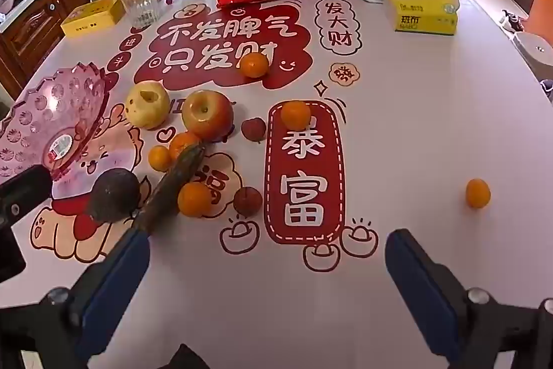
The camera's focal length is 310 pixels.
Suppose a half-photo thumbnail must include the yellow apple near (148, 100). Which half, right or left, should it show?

Left

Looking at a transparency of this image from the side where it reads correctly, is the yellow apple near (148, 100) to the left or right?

Left

